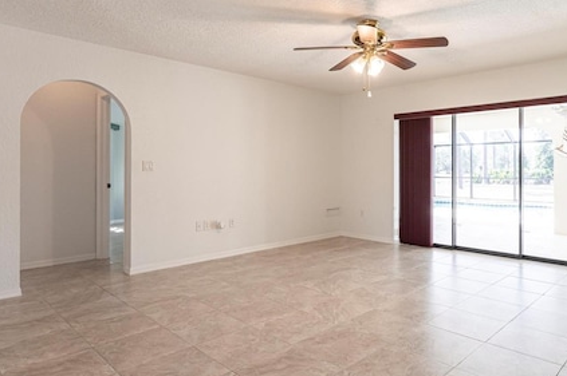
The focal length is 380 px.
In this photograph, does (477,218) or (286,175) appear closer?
(286,175)

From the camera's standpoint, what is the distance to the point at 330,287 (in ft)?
14.1

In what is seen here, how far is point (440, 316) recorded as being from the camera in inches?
130

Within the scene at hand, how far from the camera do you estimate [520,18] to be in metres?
3.33

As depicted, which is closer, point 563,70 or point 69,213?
point 563,70

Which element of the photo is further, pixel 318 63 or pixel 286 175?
pixel 286 175

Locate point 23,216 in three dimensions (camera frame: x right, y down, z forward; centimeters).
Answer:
(-336, 35, 549)

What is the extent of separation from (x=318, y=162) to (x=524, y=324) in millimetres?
4618

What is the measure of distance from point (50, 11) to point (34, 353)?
2.91 meters

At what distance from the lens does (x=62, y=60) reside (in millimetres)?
4484

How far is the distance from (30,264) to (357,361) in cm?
483

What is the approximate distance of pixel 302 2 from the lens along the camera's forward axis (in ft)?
10.5

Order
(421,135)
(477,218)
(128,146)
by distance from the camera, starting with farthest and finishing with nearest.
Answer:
(477,218) > (421,135) > (128,146)

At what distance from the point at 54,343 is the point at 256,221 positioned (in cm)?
345

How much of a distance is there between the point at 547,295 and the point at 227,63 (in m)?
4.79

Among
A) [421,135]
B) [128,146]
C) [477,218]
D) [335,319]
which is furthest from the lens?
[477,218]

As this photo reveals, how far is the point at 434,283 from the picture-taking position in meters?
4.28

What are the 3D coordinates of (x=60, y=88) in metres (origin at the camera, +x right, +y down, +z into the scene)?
(-3.05, -1.40, 5.67)

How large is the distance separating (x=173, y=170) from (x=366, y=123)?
356cm

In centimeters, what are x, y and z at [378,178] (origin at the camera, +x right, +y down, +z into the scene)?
(177, -18, 685)

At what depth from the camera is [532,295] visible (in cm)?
375

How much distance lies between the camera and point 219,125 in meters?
5.79

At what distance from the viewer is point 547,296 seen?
369 centimetres
